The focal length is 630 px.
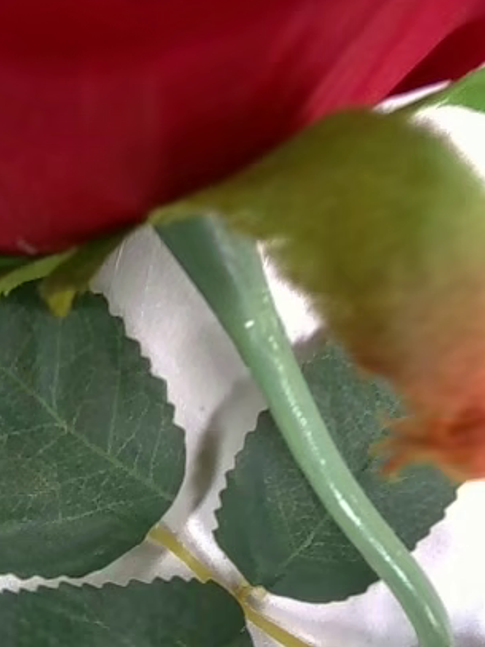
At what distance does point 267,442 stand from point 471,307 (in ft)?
0.113

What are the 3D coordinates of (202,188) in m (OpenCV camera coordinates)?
(-0.006, -0.019, 0.091)

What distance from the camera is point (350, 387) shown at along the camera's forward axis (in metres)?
0.090

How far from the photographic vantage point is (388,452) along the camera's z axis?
0.091 metres

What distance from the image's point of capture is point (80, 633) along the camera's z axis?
93 mm

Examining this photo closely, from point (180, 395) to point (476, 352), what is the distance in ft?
0.142

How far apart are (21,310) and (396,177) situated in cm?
5.6

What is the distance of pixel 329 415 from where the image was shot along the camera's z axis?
90 mm

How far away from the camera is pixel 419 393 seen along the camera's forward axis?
9.0cm

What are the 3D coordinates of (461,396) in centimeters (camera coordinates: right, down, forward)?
(3.1, 1.1, 8.9)

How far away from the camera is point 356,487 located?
0.297 ft

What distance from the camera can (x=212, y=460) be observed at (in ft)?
0.316

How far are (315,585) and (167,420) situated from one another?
0.113 ft

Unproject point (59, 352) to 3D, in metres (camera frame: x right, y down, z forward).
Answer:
(-0.027, 0.004, 0.092)

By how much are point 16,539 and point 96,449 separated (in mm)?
18

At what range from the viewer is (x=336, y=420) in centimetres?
9.0

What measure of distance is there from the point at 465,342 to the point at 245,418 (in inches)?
1.32

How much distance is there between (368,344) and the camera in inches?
3.51
